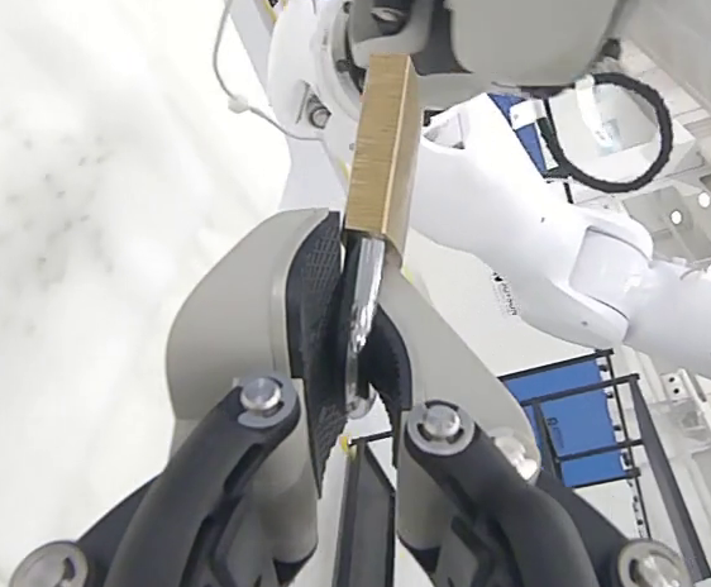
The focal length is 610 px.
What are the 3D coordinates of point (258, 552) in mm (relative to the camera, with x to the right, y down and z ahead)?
(-15, 39, 92)

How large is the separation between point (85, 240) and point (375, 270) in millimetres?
238

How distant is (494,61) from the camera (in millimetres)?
152

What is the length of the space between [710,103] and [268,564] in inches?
293.06

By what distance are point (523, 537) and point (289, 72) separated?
0.301 metres

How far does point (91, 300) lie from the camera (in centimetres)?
30.3

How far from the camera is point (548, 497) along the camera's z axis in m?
0.081

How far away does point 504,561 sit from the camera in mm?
74

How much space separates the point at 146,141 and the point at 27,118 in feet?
0.335

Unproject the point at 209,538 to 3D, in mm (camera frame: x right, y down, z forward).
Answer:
(-18, 31, 76)

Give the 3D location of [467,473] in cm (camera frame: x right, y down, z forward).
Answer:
(1.6, 2.5, 8.4)

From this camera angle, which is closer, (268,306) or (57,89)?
(268,306)

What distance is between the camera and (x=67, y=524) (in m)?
0.260

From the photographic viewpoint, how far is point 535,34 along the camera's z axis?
14.2 centimetres

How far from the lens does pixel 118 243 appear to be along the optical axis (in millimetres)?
335

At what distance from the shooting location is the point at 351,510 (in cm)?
224.1

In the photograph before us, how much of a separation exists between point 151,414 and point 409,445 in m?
0.275

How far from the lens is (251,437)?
86 millimetres

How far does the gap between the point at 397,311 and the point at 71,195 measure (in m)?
0.251
